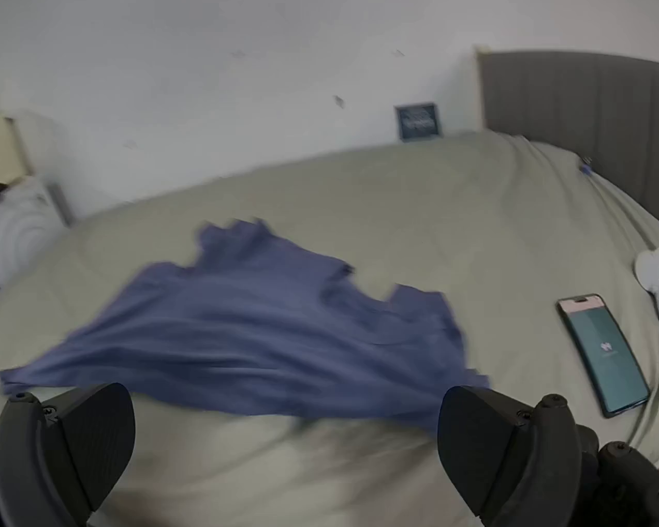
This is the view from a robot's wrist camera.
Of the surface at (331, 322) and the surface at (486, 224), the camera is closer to the surface at (331, 322).
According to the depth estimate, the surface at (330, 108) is 42 inches from the camera.
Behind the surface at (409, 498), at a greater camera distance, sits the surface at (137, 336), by 7 inches.
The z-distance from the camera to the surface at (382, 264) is 17 inches.
